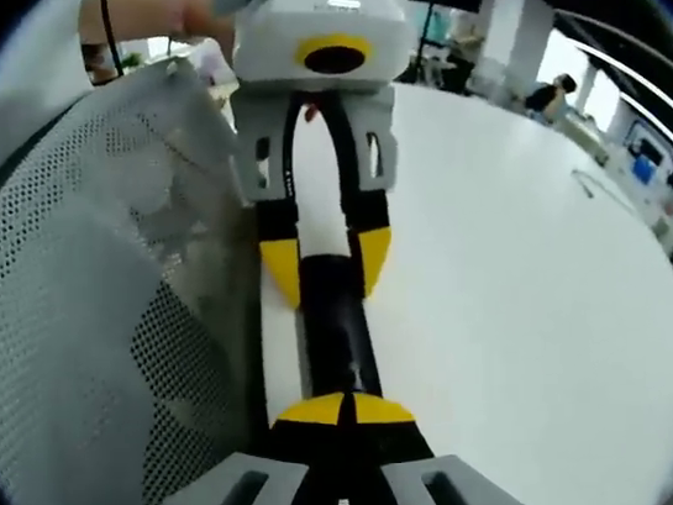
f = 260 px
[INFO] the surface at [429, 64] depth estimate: 158.7 cm
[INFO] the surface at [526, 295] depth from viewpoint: 18.4 cm
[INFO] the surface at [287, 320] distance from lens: 16.1 cm
